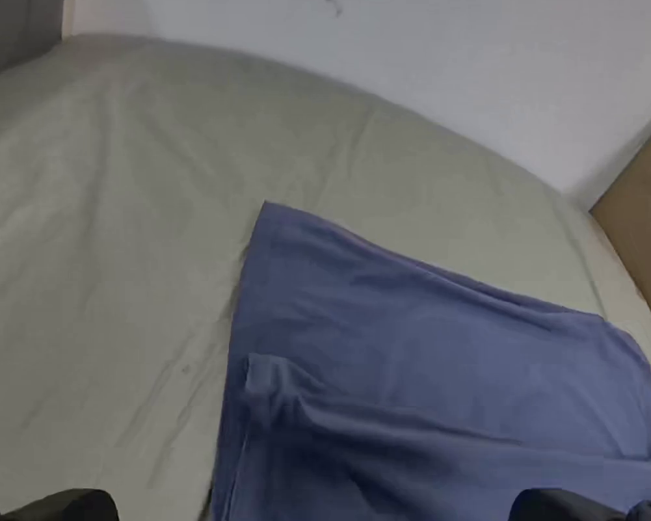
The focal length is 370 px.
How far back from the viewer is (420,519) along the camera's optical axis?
185mm

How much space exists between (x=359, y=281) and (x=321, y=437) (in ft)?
0.494

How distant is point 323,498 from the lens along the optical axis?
0.180 metres

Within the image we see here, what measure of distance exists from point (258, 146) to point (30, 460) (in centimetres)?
39.4

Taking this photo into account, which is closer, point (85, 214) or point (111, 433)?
point (111, 433)

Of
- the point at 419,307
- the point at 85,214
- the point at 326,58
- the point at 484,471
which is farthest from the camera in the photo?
the point at 326,58

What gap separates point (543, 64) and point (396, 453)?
933 mm

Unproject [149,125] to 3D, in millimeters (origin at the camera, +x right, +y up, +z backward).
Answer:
(-208, 171, -401)

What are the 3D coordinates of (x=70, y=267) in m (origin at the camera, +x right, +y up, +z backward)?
(-0.186, 0.002, -0.230)

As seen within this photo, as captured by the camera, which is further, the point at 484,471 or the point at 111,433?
the point at 484,471

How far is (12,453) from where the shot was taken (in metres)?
0.132

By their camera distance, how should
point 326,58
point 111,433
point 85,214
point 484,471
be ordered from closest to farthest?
point 111,433 < point 484,471 < point 85,214 < point 326,58

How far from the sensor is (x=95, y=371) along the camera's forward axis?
7.35 inches

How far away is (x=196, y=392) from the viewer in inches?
7.96

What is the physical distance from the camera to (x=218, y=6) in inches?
26.66

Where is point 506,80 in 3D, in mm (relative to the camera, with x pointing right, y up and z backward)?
(429, 447, -771)

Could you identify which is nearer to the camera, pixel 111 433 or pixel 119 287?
pixel 111 433

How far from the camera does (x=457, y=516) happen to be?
7.53 inches

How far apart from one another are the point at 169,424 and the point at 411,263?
266 mm

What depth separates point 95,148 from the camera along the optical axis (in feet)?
1.111

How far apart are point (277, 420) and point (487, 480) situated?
0.533 feet

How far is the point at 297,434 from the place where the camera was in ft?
0.663

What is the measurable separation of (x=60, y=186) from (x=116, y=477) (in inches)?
10.45
